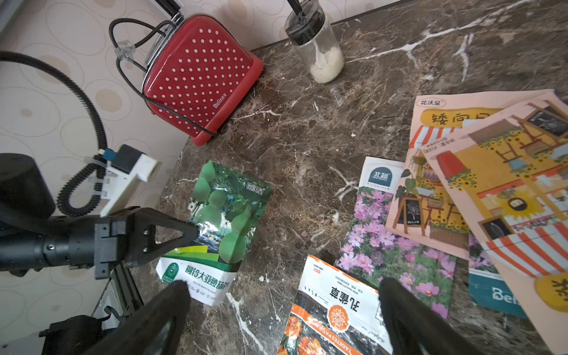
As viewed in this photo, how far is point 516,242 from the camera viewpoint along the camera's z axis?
0.543ft

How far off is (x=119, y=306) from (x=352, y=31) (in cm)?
84.1

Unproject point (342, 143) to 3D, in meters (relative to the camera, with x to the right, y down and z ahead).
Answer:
(0.093, -0.047, 0.312)

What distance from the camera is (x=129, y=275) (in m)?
0.567

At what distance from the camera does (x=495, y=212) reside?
177 millimetres

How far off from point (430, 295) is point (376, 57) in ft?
1.068

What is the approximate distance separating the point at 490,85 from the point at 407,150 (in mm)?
106

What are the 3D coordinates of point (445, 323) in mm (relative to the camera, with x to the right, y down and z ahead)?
(54, 46, 66)

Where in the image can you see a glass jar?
(319, 52)

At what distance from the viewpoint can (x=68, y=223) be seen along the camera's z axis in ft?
0.779

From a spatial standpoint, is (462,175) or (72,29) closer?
(462,175)

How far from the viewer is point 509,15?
9.41 inches

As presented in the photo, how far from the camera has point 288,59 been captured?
48.5cm

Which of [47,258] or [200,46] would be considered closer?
[47,258]

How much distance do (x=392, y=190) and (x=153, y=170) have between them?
1.019 ft

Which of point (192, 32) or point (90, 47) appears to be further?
point (90, 47)

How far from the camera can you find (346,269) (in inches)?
9.31

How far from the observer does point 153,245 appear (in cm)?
27.5
